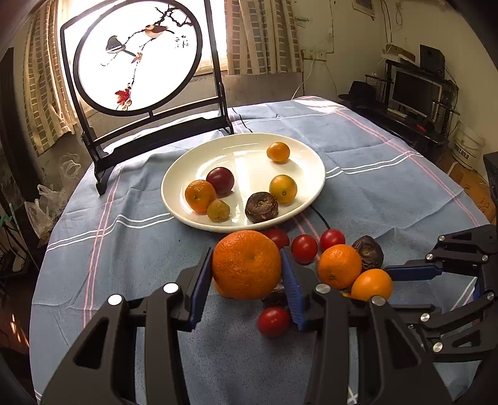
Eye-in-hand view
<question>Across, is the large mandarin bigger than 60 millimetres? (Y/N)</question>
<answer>N</answer>
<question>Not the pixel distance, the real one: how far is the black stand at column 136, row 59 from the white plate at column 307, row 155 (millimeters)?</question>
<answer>407 millimetres</answer>
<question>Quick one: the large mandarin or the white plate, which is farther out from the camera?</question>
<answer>the white plate</answer>
